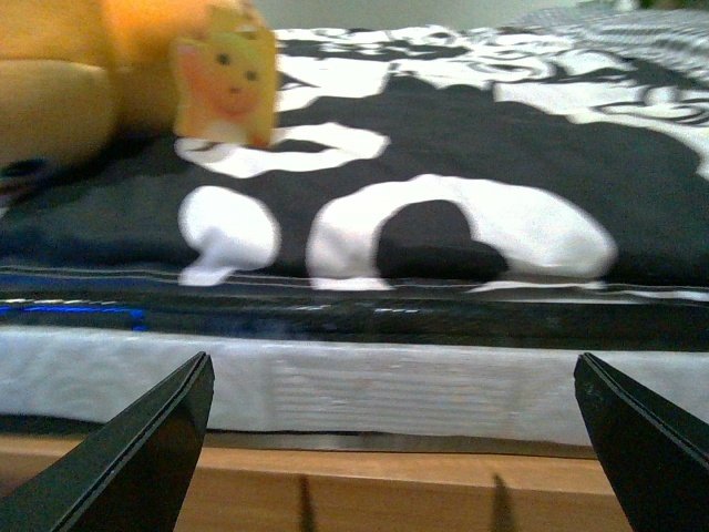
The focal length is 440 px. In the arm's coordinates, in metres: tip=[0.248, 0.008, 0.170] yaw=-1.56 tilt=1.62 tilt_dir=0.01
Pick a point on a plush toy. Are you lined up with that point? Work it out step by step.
Plush toy: at (86, 78)
Going straight down, the gripper lands at: (388, 396)
Gap right in the image ≈ -0.137 m
Gap up in the image ≈ 0.154 m
Image right, in the arm's axes = (cos(yaw), sin(yaw)) = (cos(-1.56), sin(-1.56)) = (0.011, -1.000)
Image up, in the arm's axes = (-sin(yaw), cos(yaw)) = (1.000, 0.011)
Move = gap right * image right + gap up * image up = -0.137 * (0.011, -1.000) + 0.154 * (1.000, 0.011) = (0.152, 0.139) m
Goal = tip + move = (0.248, 0.008) + (0.152, 0.139) = (0.400, 0.147) m
Length of the move = sqrt(0.152^2 + 0.139^2) = 0.206 m
Lined up (within 0.02 m)? 0.206 >= 0.02, so no
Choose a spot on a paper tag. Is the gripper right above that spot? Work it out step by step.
Paper tag: at (225, 72)
Going straight down, the gripper lands at: (388, 396)
Gap right in the image ≈ -0.077 m
Gap up in the image ≈ 0.187 m
Image right, in the arm's axes = (cos(yaw), sin(yaw)) = (cos(-1.56), sin(-1.56)) = (0.011, -1.000)
Image up, in the arm's axes = (-sin(yaw), cos(yaw)) = (1.000, 0.011)
Move = gap right * image right + gap up * image up = -0.077 * (0.011, -1.000) + 0.187 * (1.000, 0.011) = (0.186, 0.079) m
Goal = tip + move = (0.248, 0.008) + (0.186, 0.079) = (0.434, 0.087) m
Length of the move = sqrt(0.186^2 + 0.079^2) = 0.202 m
Lined up (within 0.02 m)? 0.202 >= 0.02, so no
